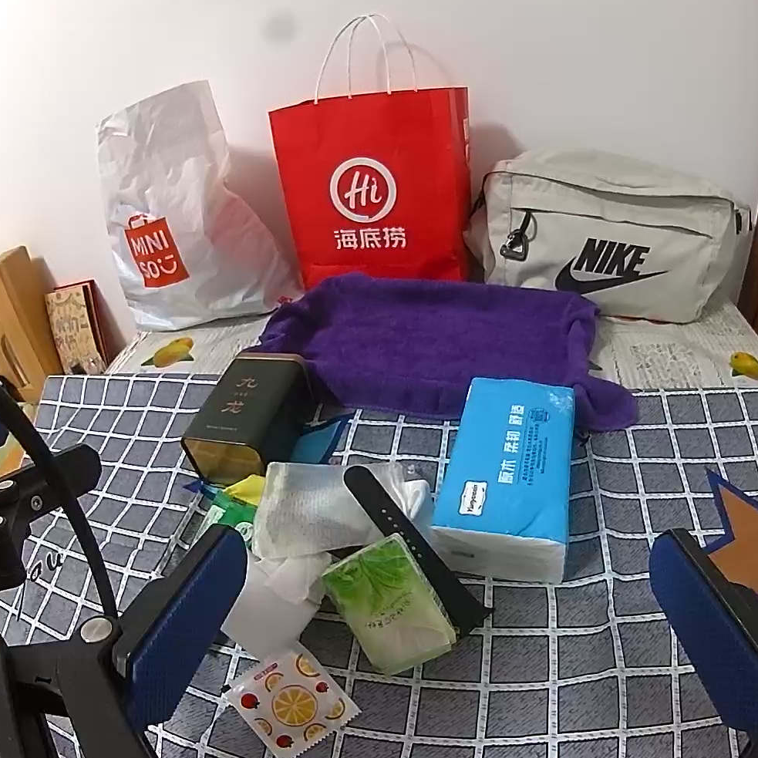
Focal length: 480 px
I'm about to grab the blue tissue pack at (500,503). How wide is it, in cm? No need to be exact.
around 9 cm
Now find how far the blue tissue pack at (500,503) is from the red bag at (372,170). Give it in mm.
around 424 mm
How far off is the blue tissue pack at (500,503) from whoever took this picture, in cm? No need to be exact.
around 30 cm
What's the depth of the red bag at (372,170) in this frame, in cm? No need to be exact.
around 52 cm
